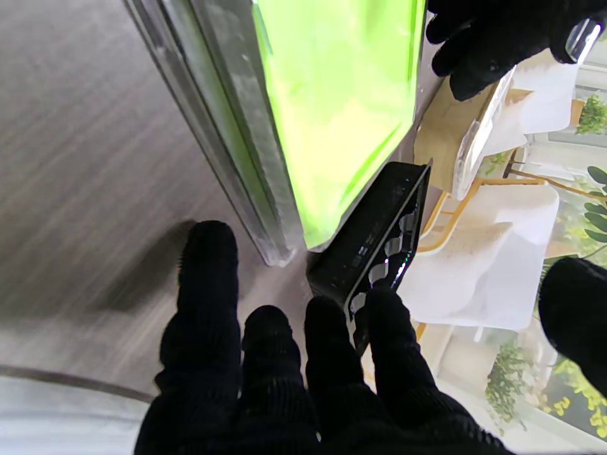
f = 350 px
Seen from the camera, the spot at (492,45) lies at a depth of 194 mm.
Checking the spot at (51,68) against the spot at (533,174), the one with less depth is the spot at (51,68).
The photo places the spot at (548,409) at a depth of 401 mm.
Measured from the camera, the spot at (130,412) is 148 mm away.
The depth of the spot at (191,167) is 127 mm.
The spot at (35,40) sits 77 mm from the camera.
